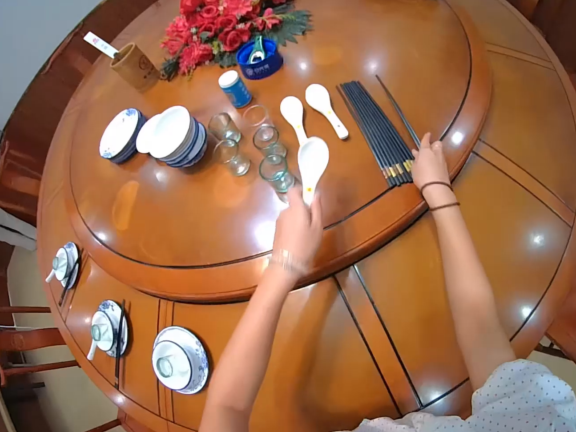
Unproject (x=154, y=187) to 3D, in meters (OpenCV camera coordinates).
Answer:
(-0.323, -0.072, 0.602)

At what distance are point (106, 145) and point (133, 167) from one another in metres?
0.150

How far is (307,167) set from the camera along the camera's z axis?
385 millimetres

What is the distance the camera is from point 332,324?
19.16 inches

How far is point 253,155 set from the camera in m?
0.556

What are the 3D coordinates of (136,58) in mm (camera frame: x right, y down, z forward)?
(-480, -492, 644)

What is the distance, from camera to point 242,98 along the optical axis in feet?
1.882

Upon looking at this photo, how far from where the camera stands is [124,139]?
65.6 cm

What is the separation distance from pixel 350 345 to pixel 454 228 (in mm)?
289

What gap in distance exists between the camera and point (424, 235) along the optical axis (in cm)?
48.0

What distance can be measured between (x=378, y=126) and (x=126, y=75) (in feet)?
2.562

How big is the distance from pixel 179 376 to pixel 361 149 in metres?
0.628

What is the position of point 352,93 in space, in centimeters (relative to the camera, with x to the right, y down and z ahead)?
(13.4, -27.2, 54.4)

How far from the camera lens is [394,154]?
476 mm

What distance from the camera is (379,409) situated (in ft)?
1.301

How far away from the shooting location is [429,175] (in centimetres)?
36.9

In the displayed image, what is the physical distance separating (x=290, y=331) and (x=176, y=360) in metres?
0.294
